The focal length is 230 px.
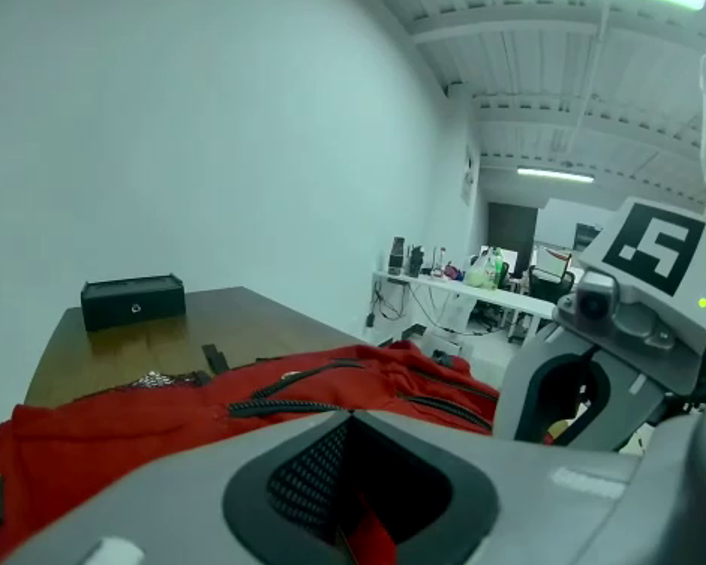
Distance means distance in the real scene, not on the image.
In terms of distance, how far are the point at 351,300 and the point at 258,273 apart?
2.288 ft

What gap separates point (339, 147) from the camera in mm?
1067

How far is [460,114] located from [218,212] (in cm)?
266.8

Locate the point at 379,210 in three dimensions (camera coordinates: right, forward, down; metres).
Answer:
(0.180, 1.482, -0.480)

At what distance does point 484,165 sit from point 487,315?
2.846 meters

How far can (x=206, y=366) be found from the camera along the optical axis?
300mm

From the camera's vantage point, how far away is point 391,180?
1.529 metres

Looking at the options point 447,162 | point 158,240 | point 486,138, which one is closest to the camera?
point 158,240

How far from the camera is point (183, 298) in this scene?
0.463m

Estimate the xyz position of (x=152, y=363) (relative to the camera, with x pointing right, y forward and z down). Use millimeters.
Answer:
(-319, 269, 123)

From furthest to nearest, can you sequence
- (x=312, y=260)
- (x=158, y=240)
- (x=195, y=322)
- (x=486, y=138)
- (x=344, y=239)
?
(x=486, y=138) > (x=344, y=239) > (x=312, y=260) > (x=158, y=240) > (x=195, y=322)

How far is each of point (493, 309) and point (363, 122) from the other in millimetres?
3011

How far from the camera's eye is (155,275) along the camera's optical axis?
21.43 inches

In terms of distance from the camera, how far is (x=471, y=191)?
8.464 ft

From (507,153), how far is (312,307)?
4.473 meters

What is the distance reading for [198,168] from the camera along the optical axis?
591 millimetres

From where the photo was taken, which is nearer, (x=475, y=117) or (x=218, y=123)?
(x=218, y=123)

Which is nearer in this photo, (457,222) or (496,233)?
(457,222)

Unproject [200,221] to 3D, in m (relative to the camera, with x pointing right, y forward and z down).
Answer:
(-0.486, 0.634, -0.207)

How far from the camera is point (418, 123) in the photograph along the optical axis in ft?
5.609

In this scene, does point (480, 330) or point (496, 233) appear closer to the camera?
point (480, 330)

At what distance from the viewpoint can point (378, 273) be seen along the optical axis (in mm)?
1574

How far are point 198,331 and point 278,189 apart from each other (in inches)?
25.62
